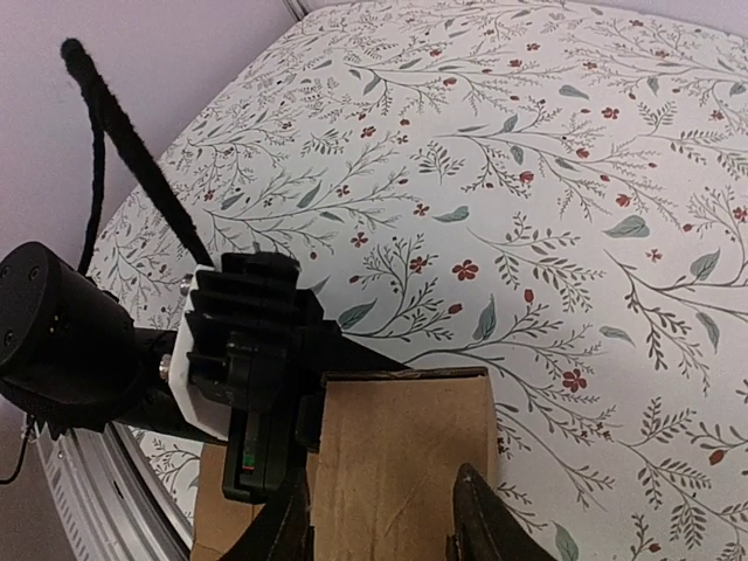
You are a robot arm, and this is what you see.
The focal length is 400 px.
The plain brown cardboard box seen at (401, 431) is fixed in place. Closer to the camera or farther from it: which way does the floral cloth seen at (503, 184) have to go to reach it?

Closer

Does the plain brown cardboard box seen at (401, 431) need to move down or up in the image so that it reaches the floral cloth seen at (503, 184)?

Up

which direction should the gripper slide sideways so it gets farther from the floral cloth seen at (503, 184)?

Left

